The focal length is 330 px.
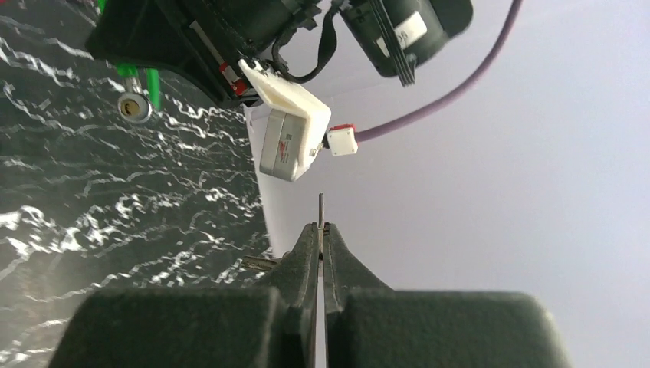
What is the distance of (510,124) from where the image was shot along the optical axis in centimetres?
66.7

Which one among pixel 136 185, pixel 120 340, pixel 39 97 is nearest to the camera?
pixel 120 340

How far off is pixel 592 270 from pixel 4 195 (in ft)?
2.990

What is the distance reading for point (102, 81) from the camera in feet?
1.592

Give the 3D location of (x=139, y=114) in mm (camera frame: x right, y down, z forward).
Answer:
(-128, -50, 227)

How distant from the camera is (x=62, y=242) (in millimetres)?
393

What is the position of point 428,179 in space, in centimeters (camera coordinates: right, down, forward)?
(22.5, -1.7, 72.5)

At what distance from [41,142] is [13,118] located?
0.035 meters

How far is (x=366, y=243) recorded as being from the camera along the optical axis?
77.7 centimetres

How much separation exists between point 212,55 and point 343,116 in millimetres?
607

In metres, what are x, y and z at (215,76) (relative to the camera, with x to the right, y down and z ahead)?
(-0.065, -0.065, 0.193)

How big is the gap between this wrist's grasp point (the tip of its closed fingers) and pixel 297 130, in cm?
6.5

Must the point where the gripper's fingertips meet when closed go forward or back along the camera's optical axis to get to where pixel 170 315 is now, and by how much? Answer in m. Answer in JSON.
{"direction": "back", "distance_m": 0.117}

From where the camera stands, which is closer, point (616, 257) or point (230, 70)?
point (230, 70)

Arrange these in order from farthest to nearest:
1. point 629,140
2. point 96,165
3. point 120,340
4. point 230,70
point 629,140
point 96,165
point 230,70
point 120,340

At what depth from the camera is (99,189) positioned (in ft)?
1.472

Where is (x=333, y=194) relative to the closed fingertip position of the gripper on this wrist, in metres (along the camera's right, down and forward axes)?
(0.028, -0.001, 0.650)

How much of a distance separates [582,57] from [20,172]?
897 millimetres

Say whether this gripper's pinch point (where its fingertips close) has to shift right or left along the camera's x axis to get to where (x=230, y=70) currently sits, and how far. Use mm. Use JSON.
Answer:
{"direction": "left", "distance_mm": 45}

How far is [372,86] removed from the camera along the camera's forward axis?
75.9cm

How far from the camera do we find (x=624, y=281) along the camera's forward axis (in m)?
0.614

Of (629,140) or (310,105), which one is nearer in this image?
(310,105)

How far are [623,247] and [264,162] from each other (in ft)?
2.403

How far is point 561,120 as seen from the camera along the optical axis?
0.638m

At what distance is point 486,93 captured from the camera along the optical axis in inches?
26.81

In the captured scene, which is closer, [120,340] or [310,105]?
[120,340]

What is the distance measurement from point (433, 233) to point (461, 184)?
0.122 m
